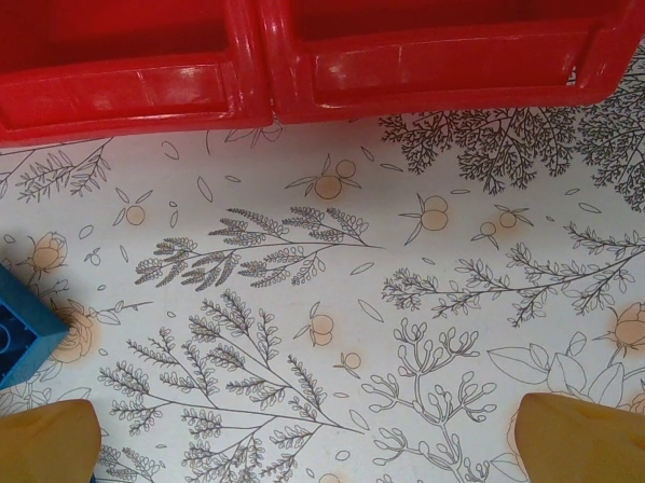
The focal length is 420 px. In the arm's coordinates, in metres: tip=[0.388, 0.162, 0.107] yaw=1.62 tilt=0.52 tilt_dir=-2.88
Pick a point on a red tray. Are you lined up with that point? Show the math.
Red tray: pixel (246, 87)
Going straight down, the gripper lands at: (331, 353)
Gap right in the picture ≈ -0.025 m
Gap up in the picture ≈ 0.099 m
Picture right, in the arm's axes = (cos(yaw), sin(yaw)) = (cos(1.62), sin(1.62)) = (-0.049, 0.999)
Picture up, in the arm's axes = (-sin(yaw), cos(yaw)) = (-0.999, -0.049)
Move = gap right * picture right + gap up * picture up = -0.025 * (-0.049, 0.999) + 0.099 * (-0.999, -0.049) = (-0.098, -0.030) m
Goal = tip + move = (0.388, 0.162) + (-0.098, -0.030) = (0.290, 0.132) m
Distance to move = sqrt((-0.098)^2 + (-0.030)^2) = 0.102 m
Lined up (within 0.02 m)? 0.102 >= 0.02, so no
